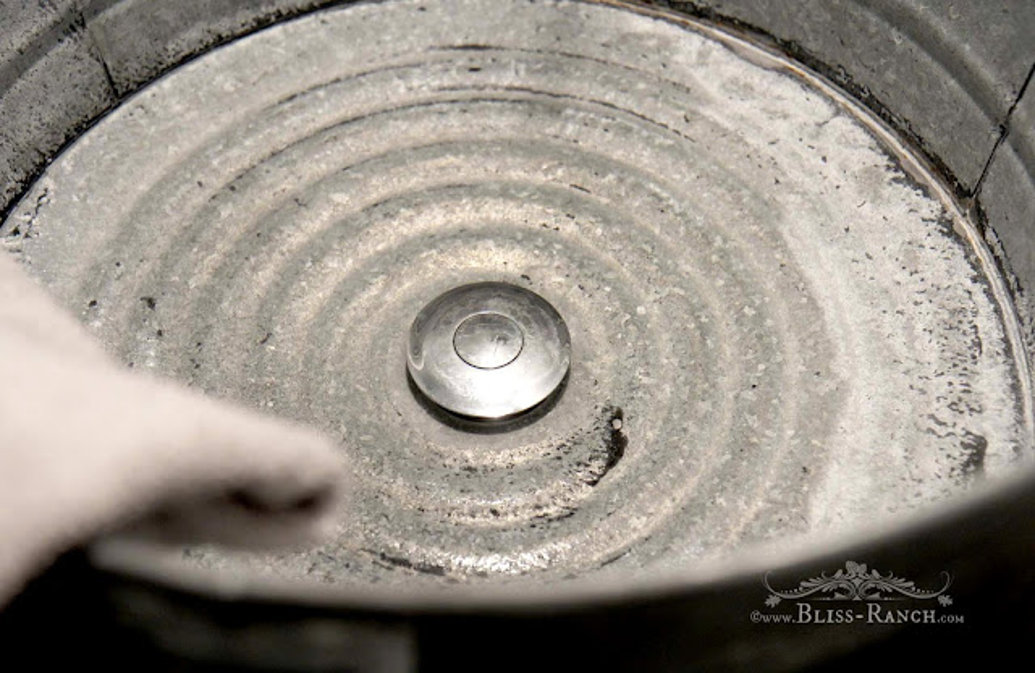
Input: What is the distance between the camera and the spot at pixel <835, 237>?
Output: 0.750 m.
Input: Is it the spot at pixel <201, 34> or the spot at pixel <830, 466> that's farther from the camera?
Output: The spot at pixel <201, 34>.
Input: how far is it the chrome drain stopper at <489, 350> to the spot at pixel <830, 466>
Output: 0.145 m.
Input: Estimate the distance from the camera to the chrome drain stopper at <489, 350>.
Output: 0.704 m.
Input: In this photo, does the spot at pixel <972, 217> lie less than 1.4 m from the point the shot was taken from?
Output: Yes.
